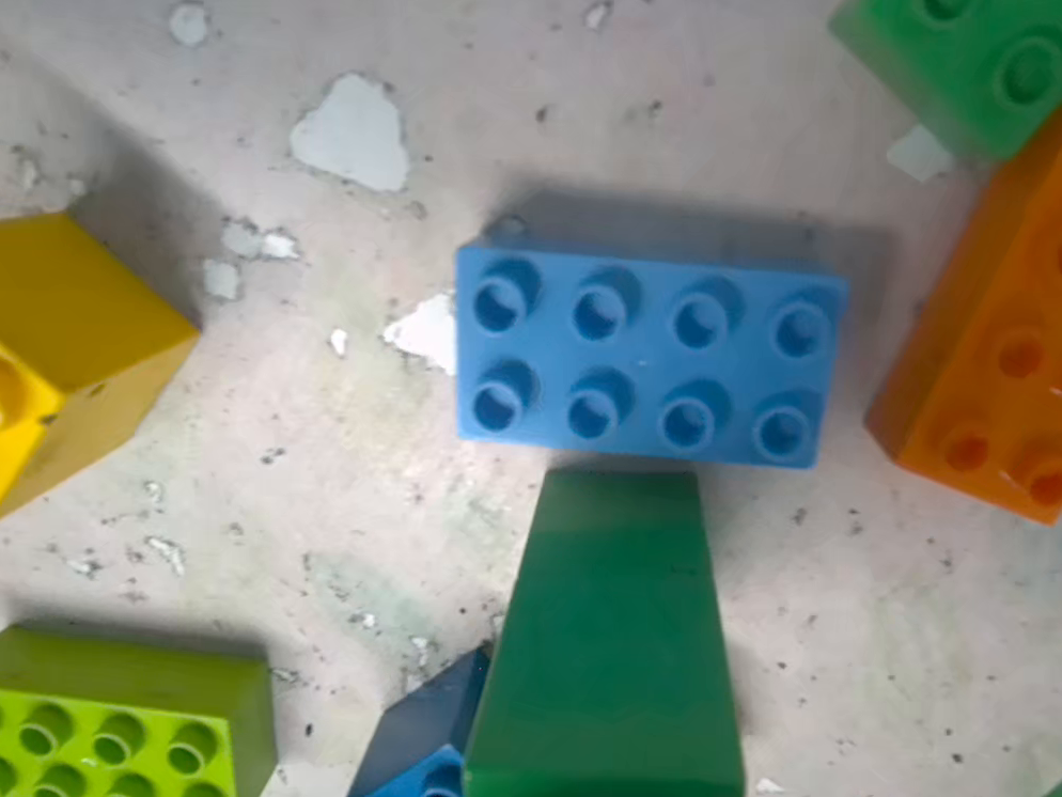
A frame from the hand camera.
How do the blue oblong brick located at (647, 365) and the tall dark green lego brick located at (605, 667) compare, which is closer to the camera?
tall dark green lego brick

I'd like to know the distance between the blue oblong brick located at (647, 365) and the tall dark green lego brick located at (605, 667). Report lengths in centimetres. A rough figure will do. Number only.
5

